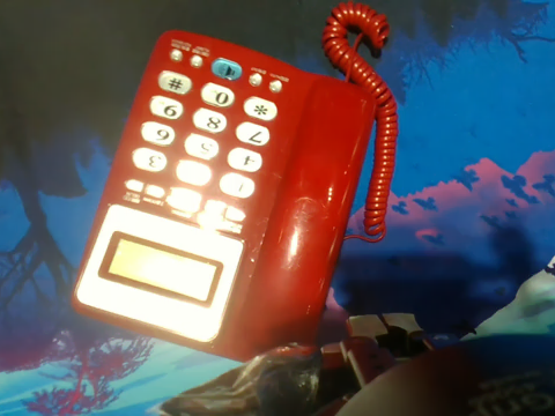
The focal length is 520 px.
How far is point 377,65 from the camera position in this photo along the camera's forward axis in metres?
0.388

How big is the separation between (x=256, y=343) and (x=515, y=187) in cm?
22.3

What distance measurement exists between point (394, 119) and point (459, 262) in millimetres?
120

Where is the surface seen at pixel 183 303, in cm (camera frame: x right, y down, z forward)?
(-6.3, 6.4, 35.2)

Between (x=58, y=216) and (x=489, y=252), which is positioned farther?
(x=58, y=216)

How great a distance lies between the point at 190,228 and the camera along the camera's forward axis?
357 mm

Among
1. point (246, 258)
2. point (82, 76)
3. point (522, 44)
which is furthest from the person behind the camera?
point (82, 76)

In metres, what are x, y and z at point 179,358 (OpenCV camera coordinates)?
(-0.078, 0.121, 0.420)

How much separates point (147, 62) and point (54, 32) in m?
0.075

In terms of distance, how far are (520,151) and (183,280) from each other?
0.861ft

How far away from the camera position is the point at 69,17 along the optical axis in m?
0.406

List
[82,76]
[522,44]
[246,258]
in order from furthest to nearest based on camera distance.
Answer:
1. [82,76]
2. [522,44]
3. [246,258]

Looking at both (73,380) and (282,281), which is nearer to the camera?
(282,281)

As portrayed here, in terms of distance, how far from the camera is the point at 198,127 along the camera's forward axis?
1.192ft

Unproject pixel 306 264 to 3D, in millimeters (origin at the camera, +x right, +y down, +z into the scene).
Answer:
(20, 39, 360)

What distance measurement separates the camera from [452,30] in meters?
0.383

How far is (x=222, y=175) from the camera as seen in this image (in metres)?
0.360

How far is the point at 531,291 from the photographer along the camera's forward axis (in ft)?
1.289

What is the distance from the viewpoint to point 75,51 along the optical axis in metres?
0.407

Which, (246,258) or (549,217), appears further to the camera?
(549,217)

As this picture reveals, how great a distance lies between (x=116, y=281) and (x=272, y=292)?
10.5 centimetres

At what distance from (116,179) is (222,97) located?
0.093 meters

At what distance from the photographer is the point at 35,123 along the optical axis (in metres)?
0.414
